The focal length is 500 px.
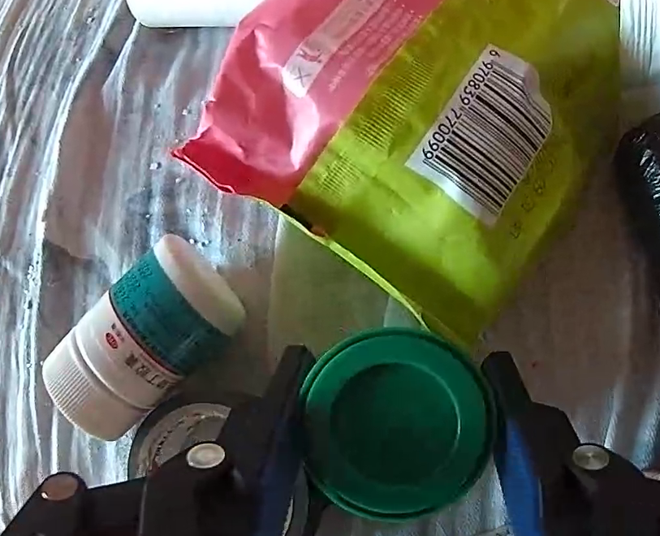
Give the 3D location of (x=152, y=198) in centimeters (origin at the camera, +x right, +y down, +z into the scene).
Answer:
(-6.5, -2.4, 17.2)

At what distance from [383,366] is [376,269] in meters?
0.030

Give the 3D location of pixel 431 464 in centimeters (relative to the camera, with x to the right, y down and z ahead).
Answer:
(2.0, 4.0, 9.5)

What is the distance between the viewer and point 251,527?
0.073 m

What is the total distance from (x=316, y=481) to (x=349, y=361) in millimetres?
27

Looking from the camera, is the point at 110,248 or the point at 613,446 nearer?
the point at 613,446

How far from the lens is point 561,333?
0.136 meters

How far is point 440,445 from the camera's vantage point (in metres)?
0.096

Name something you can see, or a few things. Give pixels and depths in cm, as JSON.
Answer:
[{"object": "round green lid", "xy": [399, 421], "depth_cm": 9.8}, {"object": "pink-and-green packet", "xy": [420, 109], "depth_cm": 10.6}, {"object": "white pill bottle", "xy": [144, 344], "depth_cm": 12.5}]

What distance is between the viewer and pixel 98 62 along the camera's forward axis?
19.4 centimetres

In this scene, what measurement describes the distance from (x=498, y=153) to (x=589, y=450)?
0.069 meters

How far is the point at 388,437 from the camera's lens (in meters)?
0.098

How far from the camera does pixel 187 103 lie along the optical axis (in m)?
0.181

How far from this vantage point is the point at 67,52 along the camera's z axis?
8.12 inches

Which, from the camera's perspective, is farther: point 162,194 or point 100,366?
point 162,194

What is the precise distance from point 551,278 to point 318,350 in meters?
0.073

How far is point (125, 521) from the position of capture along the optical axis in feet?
0.237

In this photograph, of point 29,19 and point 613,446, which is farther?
point 29,19
